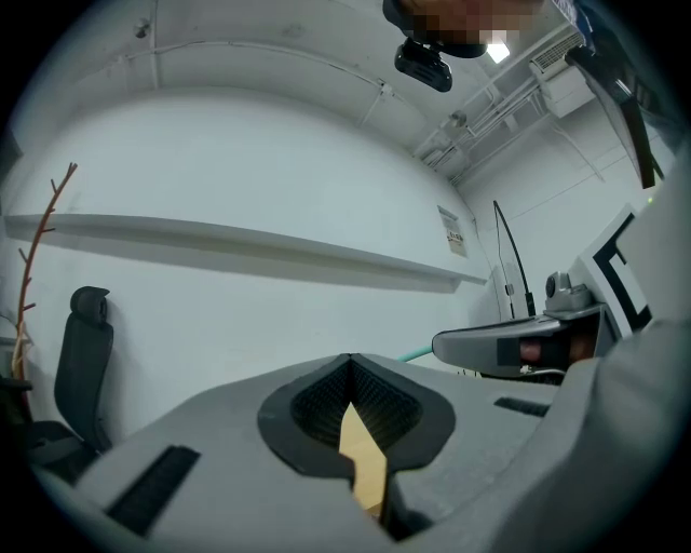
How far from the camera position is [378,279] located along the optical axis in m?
1.090

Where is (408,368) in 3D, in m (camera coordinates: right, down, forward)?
(0.033, 0.049, 0.077)

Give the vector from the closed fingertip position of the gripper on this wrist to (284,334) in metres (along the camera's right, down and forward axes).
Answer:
(-0.308, 0.230, 0.627)

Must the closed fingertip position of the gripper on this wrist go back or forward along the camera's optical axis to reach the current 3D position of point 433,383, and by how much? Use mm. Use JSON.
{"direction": "back", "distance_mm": 51}

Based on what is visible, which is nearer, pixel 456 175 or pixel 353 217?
pixel 353 217

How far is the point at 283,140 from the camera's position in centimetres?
88.9

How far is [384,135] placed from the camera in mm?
1640

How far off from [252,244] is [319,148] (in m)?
0.860

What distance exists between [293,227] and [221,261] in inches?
15.75

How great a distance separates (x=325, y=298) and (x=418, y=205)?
1.183 m

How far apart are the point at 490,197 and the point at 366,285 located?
235.6cm

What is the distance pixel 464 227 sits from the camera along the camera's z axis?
70.72 inches

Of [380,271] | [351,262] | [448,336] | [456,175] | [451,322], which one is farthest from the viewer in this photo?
[456,175]

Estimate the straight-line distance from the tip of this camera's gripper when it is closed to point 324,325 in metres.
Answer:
0.768

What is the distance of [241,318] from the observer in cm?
66.9

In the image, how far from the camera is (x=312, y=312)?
2.725ft

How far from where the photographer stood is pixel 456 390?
0.170ft

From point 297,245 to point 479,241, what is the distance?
241.9 centimetres

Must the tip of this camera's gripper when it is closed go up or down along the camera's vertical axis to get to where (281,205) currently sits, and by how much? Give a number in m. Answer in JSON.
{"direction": "up", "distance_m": 0.404}

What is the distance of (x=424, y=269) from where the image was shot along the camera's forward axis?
1.215m

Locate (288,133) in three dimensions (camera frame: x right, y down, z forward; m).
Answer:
(-0.423, -1.050, 0.935)

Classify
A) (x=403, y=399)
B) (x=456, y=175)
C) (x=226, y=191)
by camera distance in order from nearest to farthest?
(x=403, y=399) < (x=226, y=191) < (x=456, y=175)

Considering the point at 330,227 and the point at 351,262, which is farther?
the point at 351,262

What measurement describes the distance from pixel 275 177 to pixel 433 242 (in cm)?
125.3

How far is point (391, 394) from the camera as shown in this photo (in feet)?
0.206

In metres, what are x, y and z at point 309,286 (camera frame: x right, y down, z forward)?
(-0.200, 0.059, 0.865)

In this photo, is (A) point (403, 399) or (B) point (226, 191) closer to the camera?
(A) point (403, 399)
